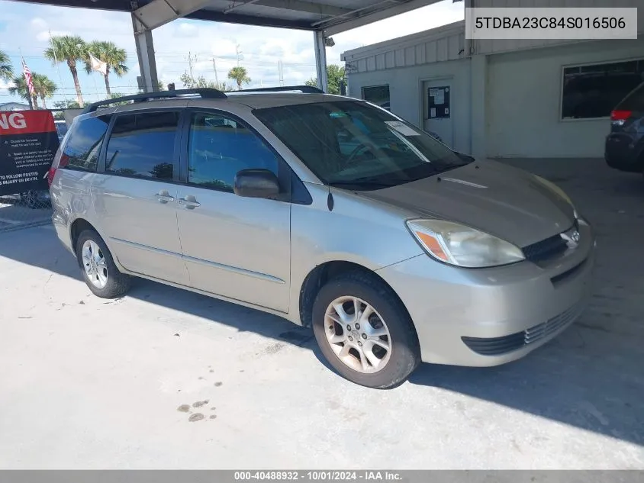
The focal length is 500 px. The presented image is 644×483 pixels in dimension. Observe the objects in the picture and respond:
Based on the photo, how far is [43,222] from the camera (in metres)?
8.93

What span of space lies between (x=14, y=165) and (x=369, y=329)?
848cm

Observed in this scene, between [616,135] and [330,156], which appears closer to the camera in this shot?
[330,156]

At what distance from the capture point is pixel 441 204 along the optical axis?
2.97m

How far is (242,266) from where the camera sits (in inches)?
140

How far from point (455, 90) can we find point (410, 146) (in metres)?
10.5

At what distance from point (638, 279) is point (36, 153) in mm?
9554

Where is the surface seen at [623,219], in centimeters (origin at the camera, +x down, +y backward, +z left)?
(-28, -630, -377)

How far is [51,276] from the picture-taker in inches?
235

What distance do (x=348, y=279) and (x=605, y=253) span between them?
3442mm

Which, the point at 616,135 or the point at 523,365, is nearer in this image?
the point at 523,365

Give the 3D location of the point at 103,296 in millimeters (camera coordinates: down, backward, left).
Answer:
(550, -5041, 2189)

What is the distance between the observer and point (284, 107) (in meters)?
3.78

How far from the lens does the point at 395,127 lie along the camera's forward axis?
13.4 feet

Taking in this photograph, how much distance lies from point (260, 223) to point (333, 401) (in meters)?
1.24

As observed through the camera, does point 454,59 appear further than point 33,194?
Yes

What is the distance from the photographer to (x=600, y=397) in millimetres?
2853

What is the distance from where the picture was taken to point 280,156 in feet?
10.9

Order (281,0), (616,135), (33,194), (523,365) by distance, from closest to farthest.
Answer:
(523,365) < (616,135) < (33,194) < (281,0)

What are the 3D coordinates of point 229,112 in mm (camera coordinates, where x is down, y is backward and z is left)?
(-936, -3654, 672)

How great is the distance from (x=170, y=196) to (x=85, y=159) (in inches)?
59.3

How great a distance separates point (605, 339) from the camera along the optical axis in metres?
3.47

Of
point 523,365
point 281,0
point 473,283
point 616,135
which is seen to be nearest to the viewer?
point 473,283
